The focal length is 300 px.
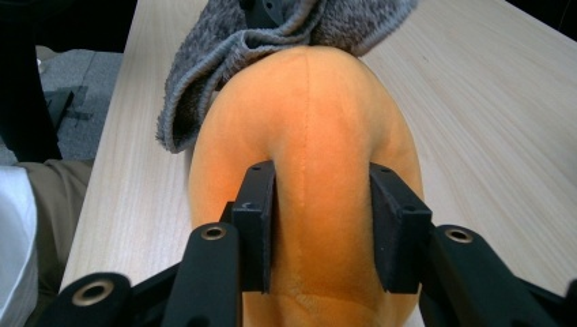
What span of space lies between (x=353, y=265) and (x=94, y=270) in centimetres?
16.1

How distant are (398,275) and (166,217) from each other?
0.537 ft

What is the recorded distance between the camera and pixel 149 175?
21.8 cm

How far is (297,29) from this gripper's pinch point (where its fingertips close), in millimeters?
73

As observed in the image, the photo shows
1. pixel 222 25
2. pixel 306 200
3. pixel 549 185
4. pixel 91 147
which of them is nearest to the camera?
pixel 306 200

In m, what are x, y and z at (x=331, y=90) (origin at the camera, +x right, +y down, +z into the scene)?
(0.014, -0.023, 0.094)

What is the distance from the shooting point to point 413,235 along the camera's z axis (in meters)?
0.070

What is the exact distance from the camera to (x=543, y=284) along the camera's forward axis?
0.598 ft

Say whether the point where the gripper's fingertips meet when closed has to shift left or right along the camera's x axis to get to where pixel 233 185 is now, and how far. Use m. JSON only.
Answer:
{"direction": "left", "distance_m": 0.028}

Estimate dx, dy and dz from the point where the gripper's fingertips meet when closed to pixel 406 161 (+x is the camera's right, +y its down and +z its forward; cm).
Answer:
(4.0, -0.7, 0.9)

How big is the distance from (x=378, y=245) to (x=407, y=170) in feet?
0.173

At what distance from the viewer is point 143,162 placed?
0.225 meters

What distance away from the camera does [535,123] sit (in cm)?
29.0

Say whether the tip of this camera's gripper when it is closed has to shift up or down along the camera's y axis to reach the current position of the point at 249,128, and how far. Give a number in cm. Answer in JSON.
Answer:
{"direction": "up", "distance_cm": 1.8}

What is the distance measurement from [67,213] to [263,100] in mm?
276

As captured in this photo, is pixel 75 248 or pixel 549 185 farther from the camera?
pixel 549 185

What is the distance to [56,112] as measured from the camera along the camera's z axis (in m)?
1.176

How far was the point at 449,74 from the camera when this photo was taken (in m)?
0.339

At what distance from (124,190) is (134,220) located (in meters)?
0.028

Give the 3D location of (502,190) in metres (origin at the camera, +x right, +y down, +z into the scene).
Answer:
(0.168, 0.021, 0.231)

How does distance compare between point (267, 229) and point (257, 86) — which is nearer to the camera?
point (267, 229)

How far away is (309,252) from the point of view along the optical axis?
80 millimetres

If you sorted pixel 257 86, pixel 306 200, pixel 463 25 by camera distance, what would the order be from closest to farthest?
pixel 306 200, pixel 257 86, pixel 463 25

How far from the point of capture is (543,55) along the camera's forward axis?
1.276 feet

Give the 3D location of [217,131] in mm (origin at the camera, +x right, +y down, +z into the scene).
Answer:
(-27, -12, 114)

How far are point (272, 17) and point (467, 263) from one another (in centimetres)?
12.5

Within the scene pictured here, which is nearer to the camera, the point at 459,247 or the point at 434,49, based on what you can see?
the point at 459,247
